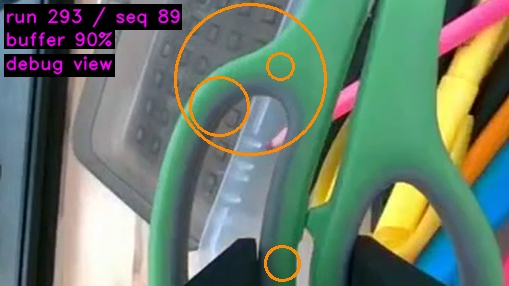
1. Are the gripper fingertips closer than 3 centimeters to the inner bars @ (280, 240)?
Yes
